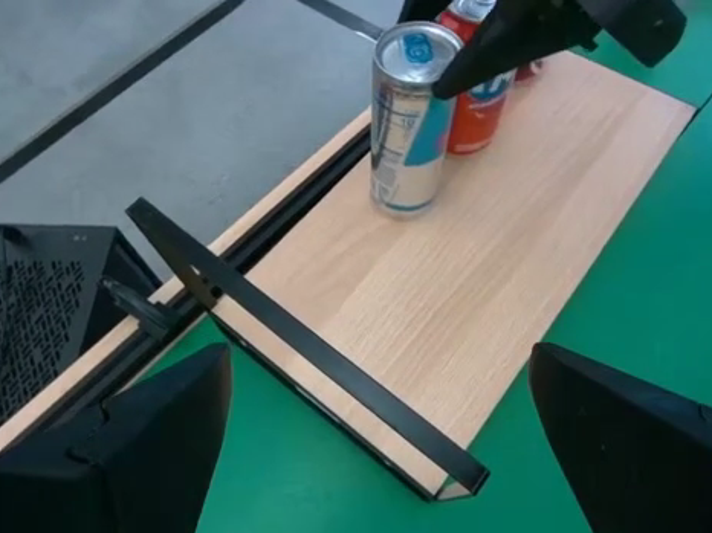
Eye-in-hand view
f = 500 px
Prompt: how do i move the hand so it points straight at the silver can at (417, 46), left/right and up/down
Measure in cm.
Response: 3.8 cm right / 8.7 cm up

Prompt: how do i move the hand so it points straight at the red can at (478, 106), left/right and up/down
Measure in cm.
Response: 9.6 cm right / 5.2 cm up

Prompt: Looking at this photo, what's the depth of the red can at (478, 106)? Measure in cm.
Response: 37.3 cm

Prompt: What forward distance along the approach axis separates the fingertips from the silver can at (417, 46)? Measure in cm.
Response: 23.3 cm

